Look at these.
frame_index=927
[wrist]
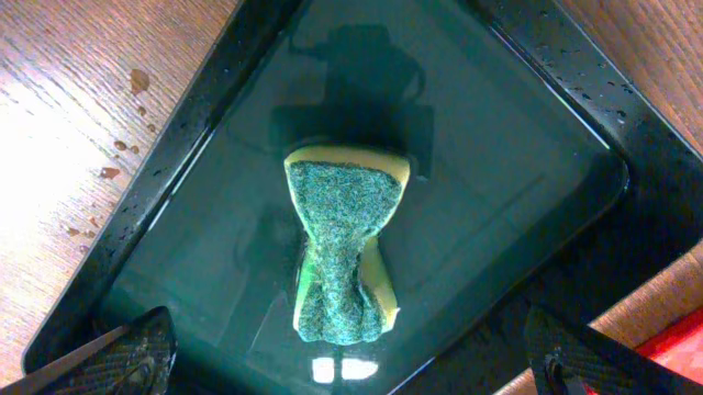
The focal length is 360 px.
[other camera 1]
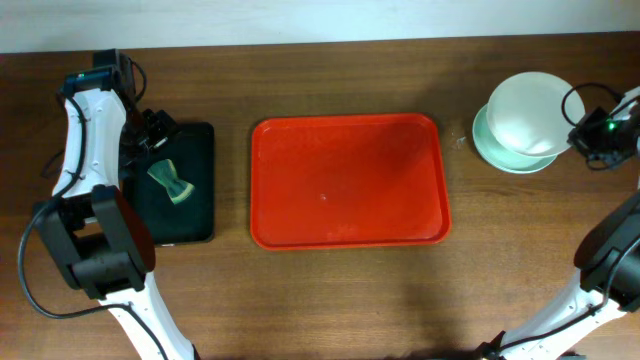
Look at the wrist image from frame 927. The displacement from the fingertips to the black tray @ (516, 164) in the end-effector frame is 8 centimetres to the right, 1 centimetre up and 9 centimetres forward.
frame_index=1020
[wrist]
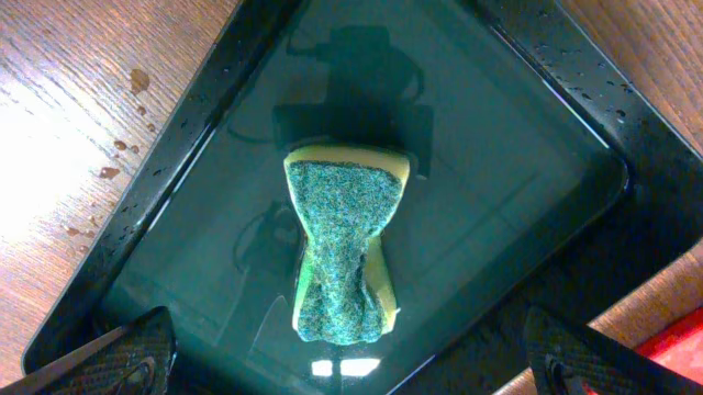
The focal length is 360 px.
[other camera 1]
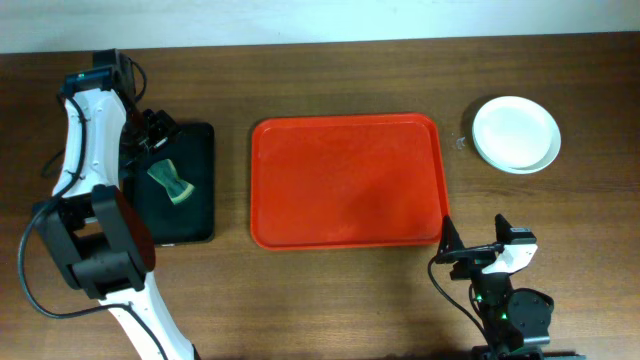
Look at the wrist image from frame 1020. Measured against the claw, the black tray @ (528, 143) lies right.
